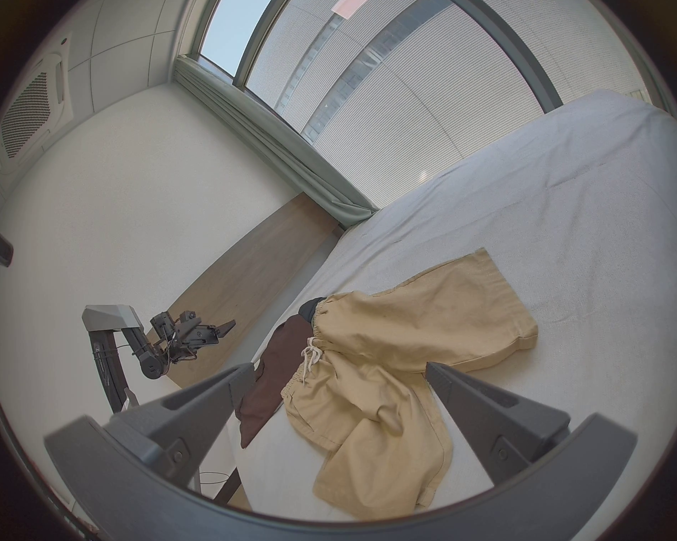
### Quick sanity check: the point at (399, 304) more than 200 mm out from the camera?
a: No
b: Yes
b

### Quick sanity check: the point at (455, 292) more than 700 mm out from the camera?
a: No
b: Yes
a

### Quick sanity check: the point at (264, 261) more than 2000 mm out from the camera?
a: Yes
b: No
b

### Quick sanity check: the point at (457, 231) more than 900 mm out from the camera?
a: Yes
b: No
b

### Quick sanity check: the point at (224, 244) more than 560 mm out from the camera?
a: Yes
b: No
a

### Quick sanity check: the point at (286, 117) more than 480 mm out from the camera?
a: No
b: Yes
b

